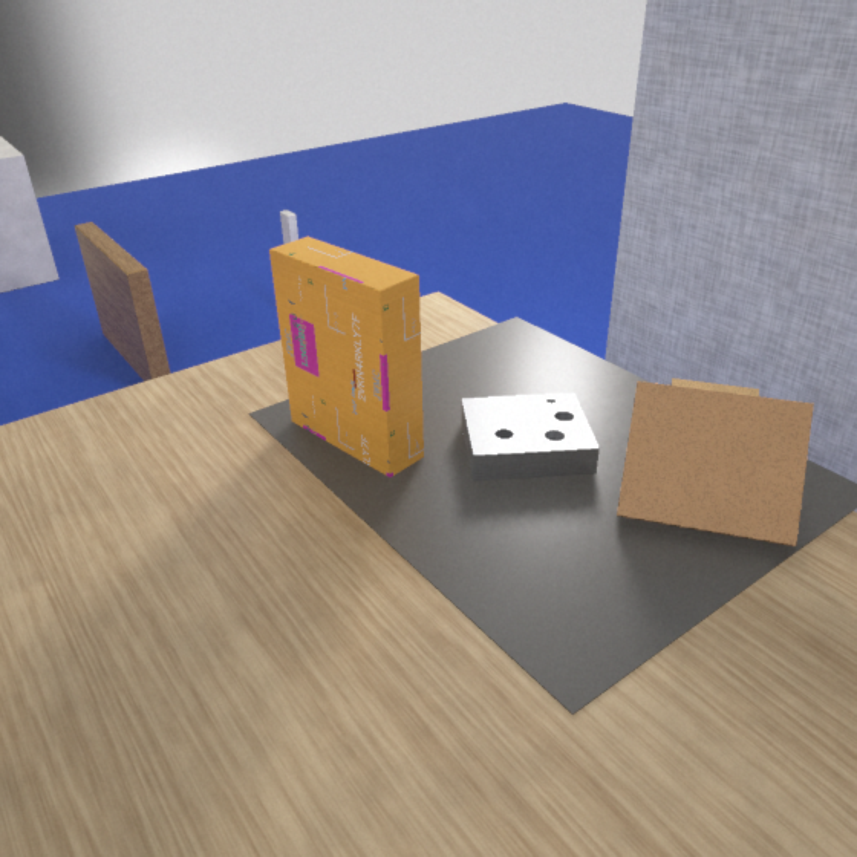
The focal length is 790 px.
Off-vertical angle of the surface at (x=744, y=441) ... 42°
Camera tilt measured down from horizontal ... 33°
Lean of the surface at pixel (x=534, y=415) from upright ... 90°
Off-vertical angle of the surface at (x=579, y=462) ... 0°
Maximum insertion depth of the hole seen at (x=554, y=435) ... 0.010 m
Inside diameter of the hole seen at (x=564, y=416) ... 0.019 m
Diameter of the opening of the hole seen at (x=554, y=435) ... 0.019 m
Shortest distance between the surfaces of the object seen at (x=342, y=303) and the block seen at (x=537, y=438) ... 0.040 m
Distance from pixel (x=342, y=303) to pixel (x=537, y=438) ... 0.206 m
